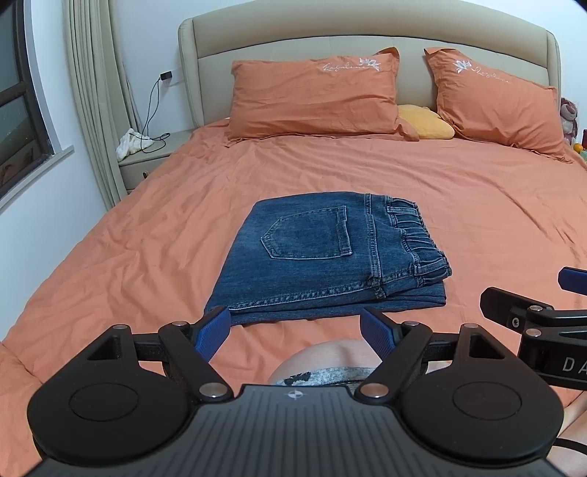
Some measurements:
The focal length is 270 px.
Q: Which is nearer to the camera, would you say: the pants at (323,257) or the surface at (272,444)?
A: surface at (272,444)
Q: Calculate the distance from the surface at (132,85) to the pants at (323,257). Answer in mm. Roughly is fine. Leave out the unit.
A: 1655
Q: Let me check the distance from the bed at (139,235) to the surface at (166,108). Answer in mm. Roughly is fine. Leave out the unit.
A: 1161
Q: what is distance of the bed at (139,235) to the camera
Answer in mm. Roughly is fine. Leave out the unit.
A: 546
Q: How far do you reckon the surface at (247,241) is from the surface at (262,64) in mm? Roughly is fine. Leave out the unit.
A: 908
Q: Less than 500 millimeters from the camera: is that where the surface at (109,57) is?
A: No.
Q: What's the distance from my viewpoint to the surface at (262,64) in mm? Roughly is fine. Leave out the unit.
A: 954
